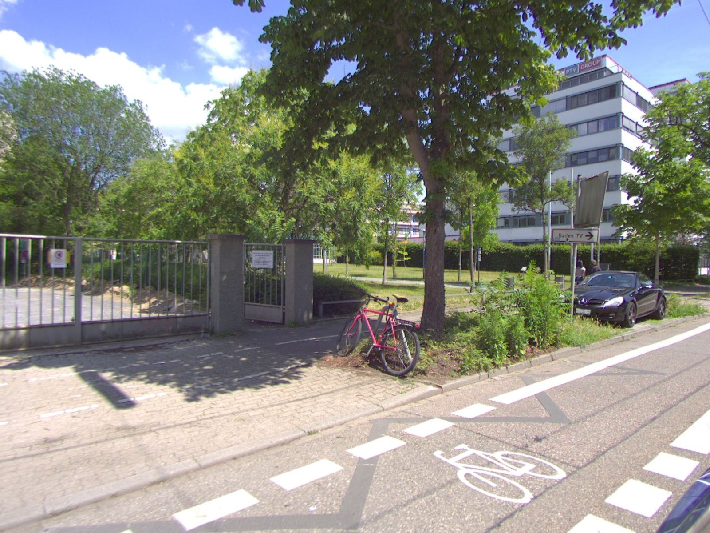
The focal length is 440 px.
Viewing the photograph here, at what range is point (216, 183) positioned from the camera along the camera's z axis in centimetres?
1319

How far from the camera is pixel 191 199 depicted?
13126mm

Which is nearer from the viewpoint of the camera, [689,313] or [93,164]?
[689,313]

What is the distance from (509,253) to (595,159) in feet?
42.9

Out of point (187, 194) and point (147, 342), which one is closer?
point (147, 342)

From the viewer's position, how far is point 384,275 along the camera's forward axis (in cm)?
2448

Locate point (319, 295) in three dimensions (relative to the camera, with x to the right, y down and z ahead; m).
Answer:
(-0.87, 0.68, 10.90)

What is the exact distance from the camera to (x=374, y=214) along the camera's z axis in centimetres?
1812

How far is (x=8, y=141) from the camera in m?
27.9

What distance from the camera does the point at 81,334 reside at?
7545mm

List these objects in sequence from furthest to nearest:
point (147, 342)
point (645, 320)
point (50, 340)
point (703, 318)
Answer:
point (703, 318)
point (645, 320)
point (147, 342)
point (50, 340)

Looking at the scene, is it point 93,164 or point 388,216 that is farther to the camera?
point 93,164

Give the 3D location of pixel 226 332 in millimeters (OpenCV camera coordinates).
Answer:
(-2519, 1257, 8701)

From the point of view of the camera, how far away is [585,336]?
832cm

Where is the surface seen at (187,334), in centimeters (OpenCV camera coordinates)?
(-334, 130, 881)

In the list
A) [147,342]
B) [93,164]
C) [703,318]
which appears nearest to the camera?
[147,342]

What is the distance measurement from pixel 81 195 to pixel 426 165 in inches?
1215

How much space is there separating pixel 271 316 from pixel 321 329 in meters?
1.58

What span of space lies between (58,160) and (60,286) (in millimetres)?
8290

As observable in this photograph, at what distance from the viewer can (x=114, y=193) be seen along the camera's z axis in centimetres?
2517

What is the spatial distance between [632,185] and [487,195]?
28505mm

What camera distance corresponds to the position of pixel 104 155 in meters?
30.2

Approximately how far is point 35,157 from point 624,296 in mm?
32771
